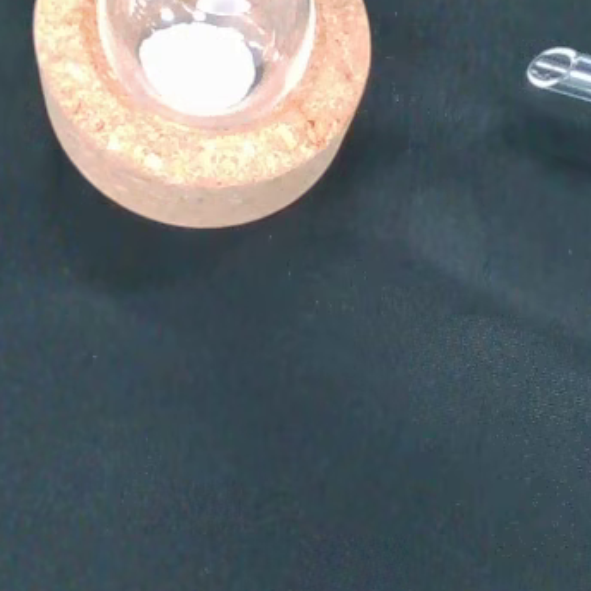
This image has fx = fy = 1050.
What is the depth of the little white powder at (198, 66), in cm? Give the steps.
Actual size ≈ 2.3 cm
Edges: (154, 86), (247, 46)
Size in pixels = √((247 - 154)² + (86 - 46)²) = 101 px
Depth = focal length · actual size / size in pixels = 1050 · 2.3 / 101 = 23.9 cm
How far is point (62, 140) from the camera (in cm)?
25.6
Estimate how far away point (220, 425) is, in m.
0.249
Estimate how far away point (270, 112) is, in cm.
24.3
